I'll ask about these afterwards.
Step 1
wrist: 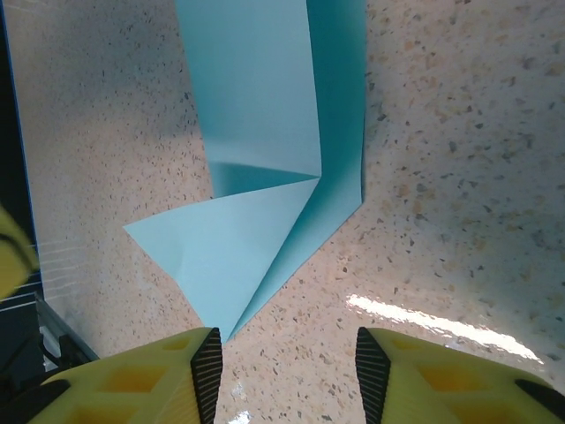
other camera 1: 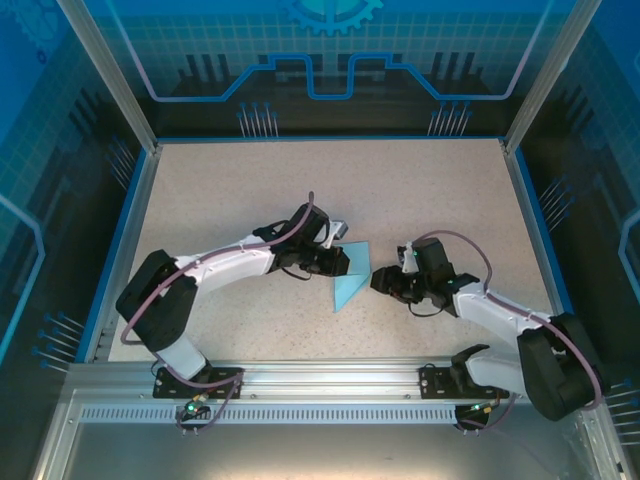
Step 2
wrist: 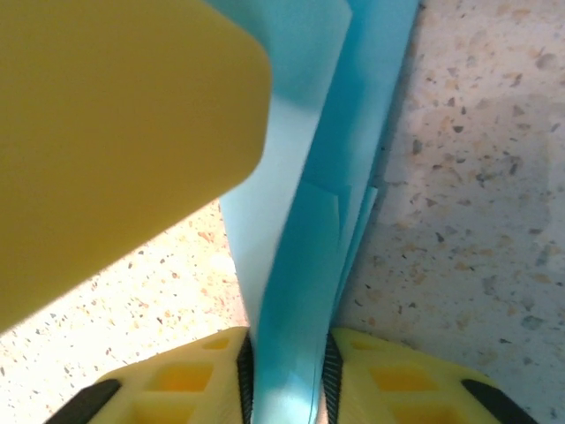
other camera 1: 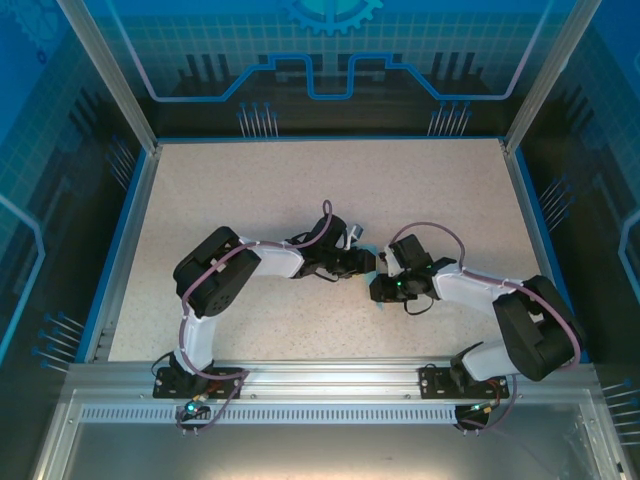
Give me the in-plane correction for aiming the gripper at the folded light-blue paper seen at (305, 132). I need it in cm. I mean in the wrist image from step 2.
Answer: right 0.3, up 5.4
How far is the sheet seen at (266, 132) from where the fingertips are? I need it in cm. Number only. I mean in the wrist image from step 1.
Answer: 9.8
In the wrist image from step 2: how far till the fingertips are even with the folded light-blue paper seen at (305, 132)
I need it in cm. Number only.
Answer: 1.2
